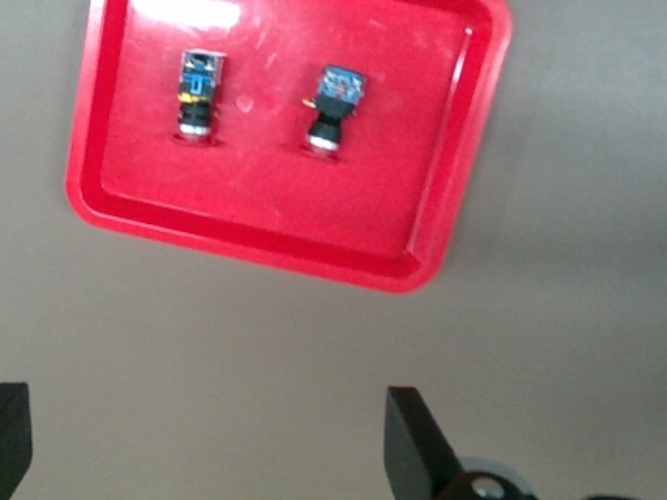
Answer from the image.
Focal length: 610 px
Question: Is the target, the red tray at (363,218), left or right of where the fingers are? Tell me briefly.
Answer: Looks like right.

Question: What's the along-axis gap between the gripper tips and the red tray? Tell me briefly.
Answer: 0.382m ahead.

